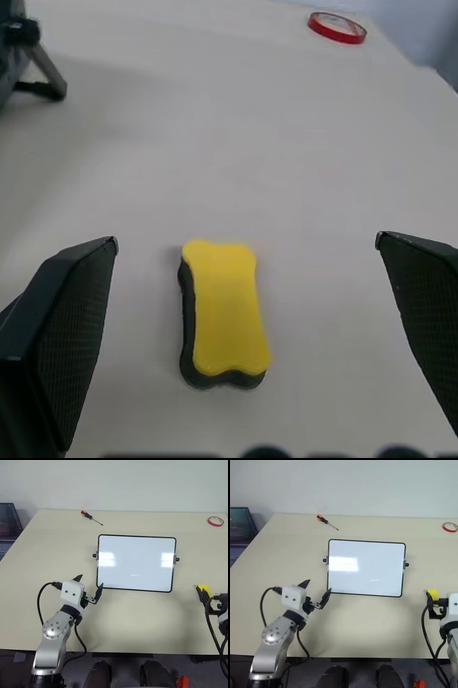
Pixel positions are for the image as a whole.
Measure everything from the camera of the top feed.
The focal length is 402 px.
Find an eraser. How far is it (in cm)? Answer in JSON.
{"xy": [225, 313], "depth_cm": 18.2}
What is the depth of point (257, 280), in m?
0.216
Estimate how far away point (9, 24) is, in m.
0.197
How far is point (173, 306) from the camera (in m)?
0.200
